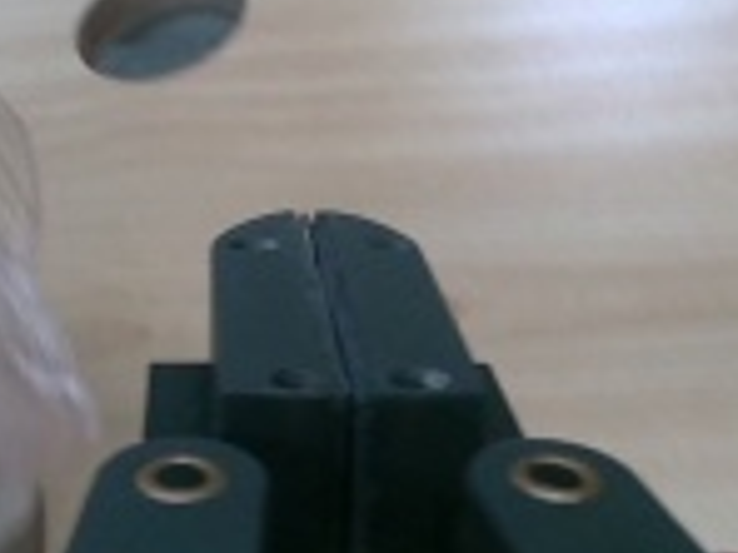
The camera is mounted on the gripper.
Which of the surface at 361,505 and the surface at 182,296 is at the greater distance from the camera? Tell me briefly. The surface at 182,296 is farther.
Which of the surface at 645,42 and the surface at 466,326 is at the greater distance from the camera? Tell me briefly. The surface at 645,42 is farther.
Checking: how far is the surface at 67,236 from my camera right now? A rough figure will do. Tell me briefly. About 26cm from the camera.
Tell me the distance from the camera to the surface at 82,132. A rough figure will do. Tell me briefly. Approximately 28cm.
